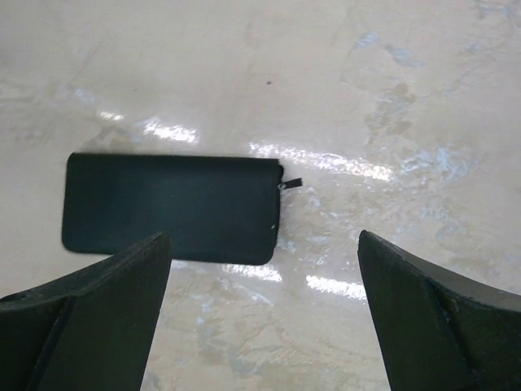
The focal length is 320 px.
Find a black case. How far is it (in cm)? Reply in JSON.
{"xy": [216, 205], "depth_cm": 33.2}
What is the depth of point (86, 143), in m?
0.349
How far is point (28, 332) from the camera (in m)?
0.061
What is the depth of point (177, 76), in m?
0.340
